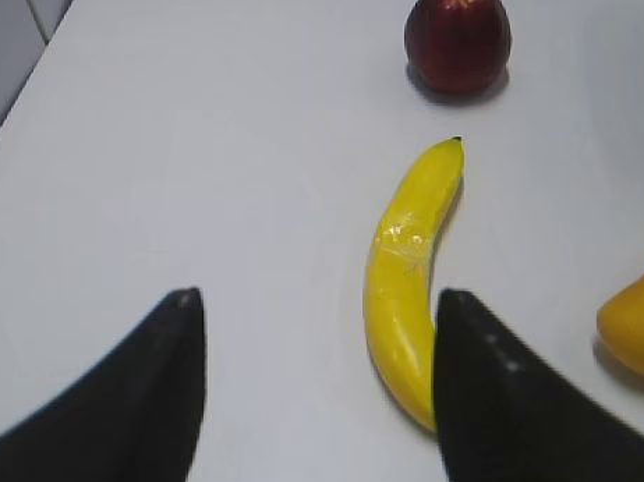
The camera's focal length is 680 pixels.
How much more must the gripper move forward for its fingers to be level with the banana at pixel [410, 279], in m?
0.229 m

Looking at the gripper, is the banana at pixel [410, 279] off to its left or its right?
right

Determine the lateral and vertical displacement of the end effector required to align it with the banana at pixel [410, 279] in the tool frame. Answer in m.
right: 0.054 m, then down: 0.122 m

